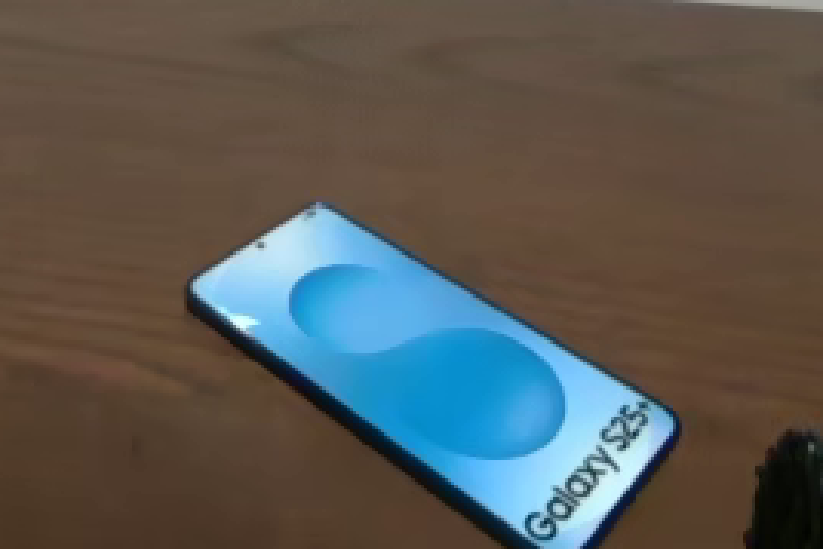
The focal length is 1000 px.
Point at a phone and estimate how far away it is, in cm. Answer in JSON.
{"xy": [529, 437], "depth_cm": 30.4}
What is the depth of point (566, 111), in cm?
48.7
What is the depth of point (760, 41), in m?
0.572
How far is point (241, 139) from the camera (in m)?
0.448
